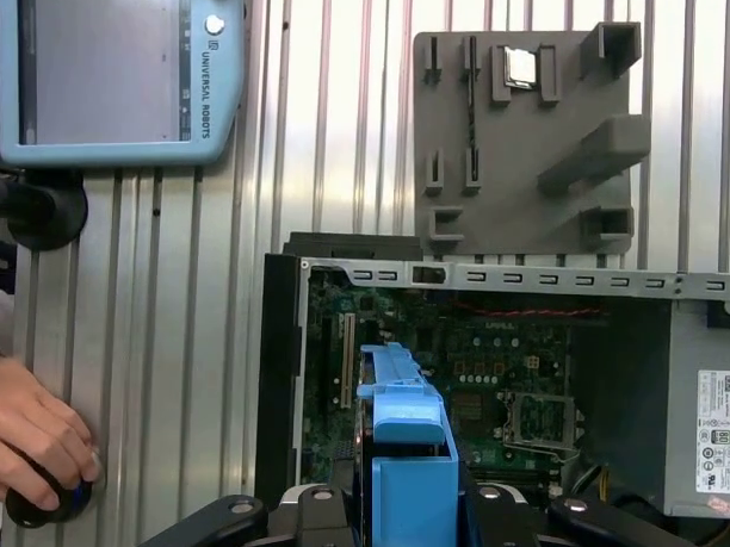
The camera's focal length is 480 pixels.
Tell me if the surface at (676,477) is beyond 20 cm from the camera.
Yes.
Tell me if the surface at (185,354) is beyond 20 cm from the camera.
Yes.
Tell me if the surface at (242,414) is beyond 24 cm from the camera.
Yes.
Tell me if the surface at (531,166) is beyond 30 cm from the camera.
Yes.
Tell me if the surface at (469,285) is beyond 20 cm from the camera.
Yes.
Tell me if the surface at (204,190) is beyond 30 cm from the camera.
Yes.
